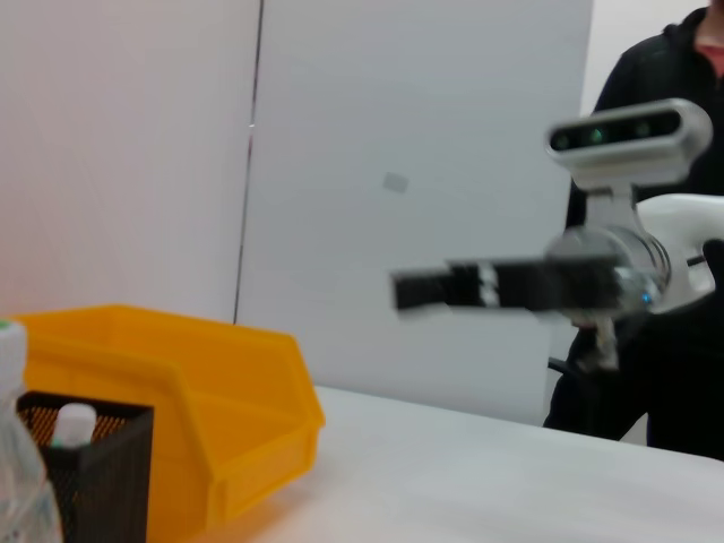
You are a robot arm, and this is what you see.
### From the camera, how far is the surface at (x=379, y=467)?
61 centimetres.

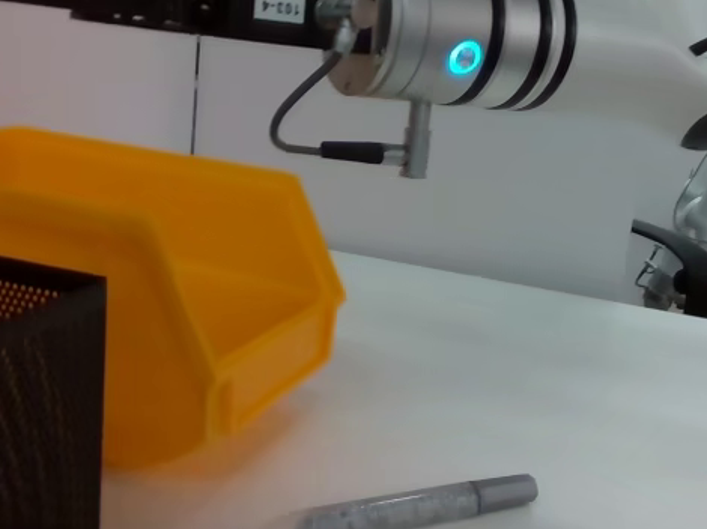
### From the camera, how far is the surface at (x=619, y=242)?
78 centimetres.

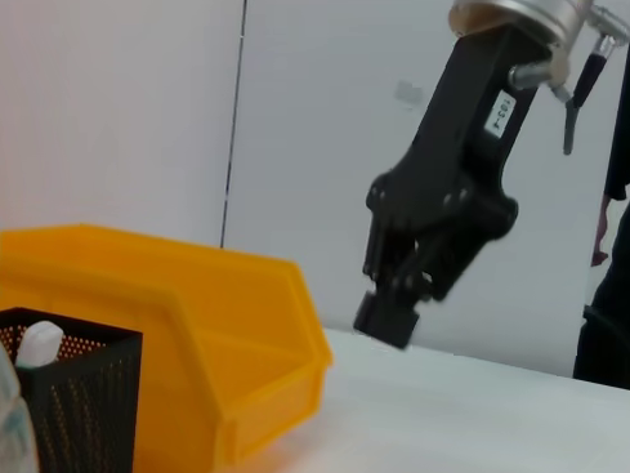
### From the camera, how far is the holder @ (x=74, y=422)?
31 centimetres.

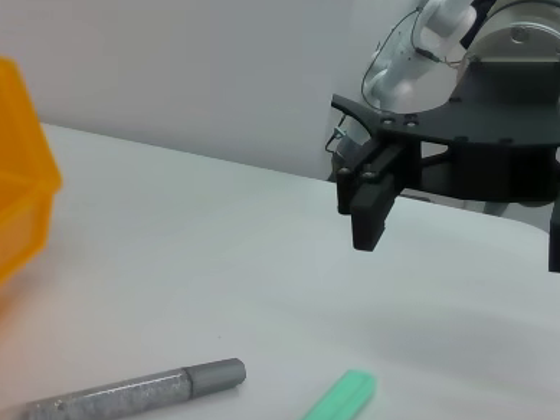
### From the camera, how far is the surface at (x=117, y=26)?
77 centimetres.

